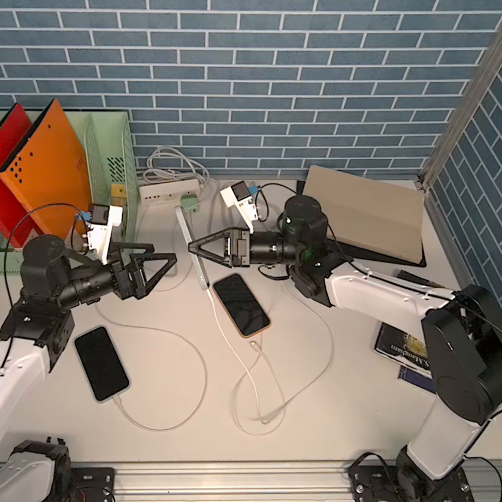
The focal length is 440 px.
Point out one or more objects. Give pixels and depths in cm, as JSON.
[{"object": "phone in green case", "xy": [102, 366], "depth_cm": 87.1}]
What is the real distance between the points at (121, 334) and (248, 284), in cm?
30.3
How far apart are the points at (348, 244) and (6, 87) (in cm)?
91.5
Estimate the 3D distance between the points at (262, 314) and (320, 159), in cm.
48.9
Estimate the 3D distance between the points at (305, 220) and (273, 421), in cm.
38.9
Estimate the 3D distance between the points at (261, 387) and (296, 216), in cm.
38.9
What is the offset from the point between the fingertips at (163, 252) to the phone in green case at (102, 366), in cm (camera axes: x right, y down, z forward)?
-13.3, 23.7, 13.4
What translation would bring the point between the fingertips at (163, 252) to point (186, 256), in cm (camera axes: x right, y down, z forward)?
3.8, 0.7, -0.2
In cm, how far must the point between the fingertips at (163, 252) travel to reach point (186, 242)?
4.0
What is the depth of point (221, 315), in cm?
97.5
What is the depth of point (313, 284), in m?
0.688
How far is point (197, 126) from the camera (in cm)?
114.1
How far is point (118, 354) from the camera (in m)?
0.907
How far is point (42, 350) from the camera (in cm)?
56.1
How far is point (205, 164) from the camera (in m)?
1.221
